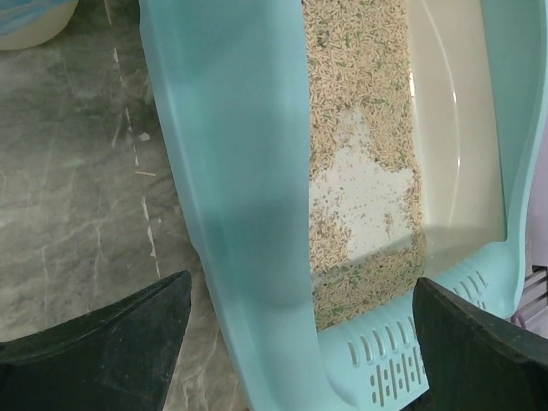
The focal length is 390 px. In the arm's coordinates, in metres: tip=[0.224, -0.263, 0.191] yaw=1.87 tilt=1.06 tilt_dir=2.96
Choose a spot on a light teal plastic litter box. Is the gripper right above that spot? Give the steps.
Light teal plastic litter box: pixel (225, 56)
Spot straight below the gripper: (210, 267)
Offset right in the picture ≈ -0.008 m (measured in the arm's xy plane; from this camera angle, the point appears right of the landing spot)
Offset up in the picture ≈ 0.103 m
Picture right, in the arm's axes = (cos(yaw), sin(yaw)) = (cos(1.87), sin(1.87)) = (-0.295, 0.956)
Picture up, in the arm's axes = (-sin(yaw), cos(yaw)) = (-0.956, -0.295)
Move = offset right * picture right + offset up * picture up = -0.008 * (-0.295, 0.956) + 0.103 * (-0.956, -0.295) = (-0.096, -0.038) m
Target = tip + move = (0.224, -0.263) + (-0.096, -0.038) = (0.128, -0.301) m
Distance to move = sqrt((-0.096)^2 + (-0.038)^2) = 0.103 m
Lined up (within 0.02 m)? 0.103 >= 0.02, so no
